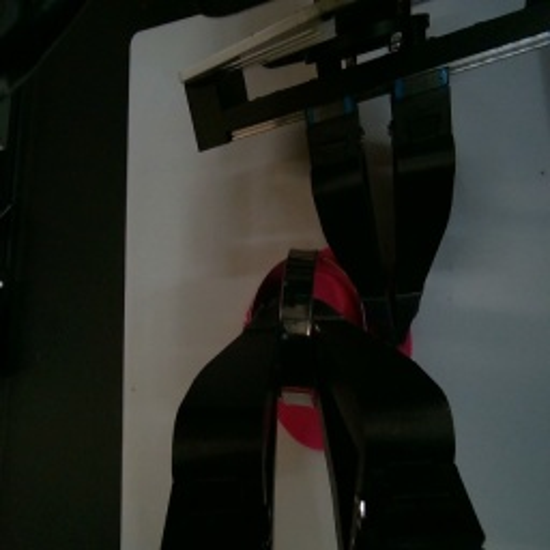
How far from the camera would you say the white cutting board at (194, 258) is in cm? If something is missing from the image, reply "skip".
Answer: It's roughly 21.6 centimetres from the lens.
